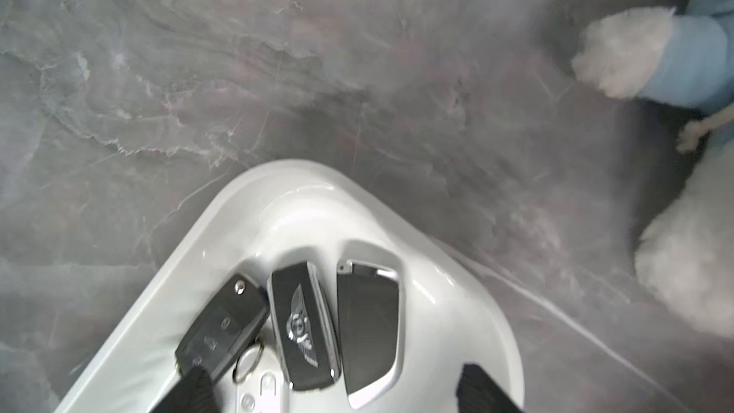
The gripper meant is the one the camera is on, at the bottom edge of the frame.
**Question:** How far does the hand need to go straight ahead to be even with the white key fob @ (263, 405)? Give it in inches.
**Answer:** 2.6 in more.

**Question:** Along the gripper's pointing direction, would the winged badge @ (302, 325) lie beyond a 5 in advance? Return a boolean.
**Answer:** False

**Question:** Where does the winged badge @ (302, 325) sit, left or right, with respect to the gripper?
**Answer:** For the winged badge @ (302, 325), it's left.

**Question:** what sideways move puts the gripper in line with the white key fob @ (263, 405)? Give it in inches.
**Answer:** From here, 1.4 in left.

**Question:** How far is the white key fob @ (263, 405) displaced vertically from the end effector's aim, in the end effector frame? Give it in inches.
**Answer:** Offset is 4.3 in down.

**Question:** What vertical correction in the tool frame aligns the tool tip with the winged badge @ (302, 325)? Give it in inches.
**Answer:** It's 2.6 in down in the gripper's frame.

